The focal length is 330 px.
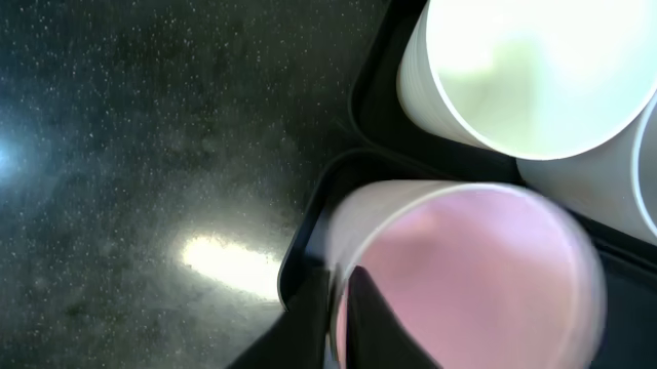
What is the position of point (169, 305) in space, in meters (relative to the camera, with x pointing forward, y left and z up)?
(0.194, 0.089, -0.071)

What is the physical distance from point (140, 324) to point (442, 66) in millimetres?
222

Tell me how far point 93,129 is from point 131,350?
0.130m

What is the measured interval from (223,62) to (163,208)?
0.297 feet

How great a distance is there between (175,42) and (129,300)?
0.496 ft

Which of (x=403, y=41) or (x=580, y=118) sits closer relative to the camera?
(x=580, y=118)

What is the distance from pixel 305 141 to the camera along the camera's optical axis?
0.192m

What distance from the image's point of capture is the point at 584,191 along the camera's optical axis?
0.130 meters

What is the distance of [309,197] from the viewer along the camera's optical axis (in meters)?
0.191

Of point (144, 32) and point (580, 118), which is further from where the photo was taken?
point (144, 32)

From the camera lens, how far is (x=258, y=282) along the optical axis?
0.195 m

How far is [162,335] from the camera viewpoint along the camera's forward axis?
195 mm

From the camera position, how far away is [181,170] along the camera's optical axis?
0.190 metres

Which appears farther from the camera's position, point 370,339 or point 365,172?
point 365,172

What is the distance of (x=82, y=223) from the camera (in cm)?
18.9

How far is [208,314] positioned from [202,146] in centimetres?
9.8

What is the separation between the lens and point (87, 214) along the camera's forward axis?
0.189m

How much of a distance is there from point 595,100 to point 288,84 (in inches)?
5.49

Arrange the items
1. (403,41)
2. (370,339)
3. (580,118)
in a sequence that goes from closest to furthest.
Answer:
(370,339) → (580,118) → (403,41)

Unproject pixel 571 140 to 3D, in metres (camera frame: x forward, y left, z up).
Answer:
(0.109, -0.083, 0.015)

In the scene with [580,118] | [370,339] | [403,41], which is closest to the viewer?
[370,339]

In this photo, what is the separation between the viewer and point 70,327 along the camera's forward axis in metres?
0.192

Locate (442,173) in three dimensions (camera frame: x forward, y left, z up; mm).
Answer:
(190, -69, 7)
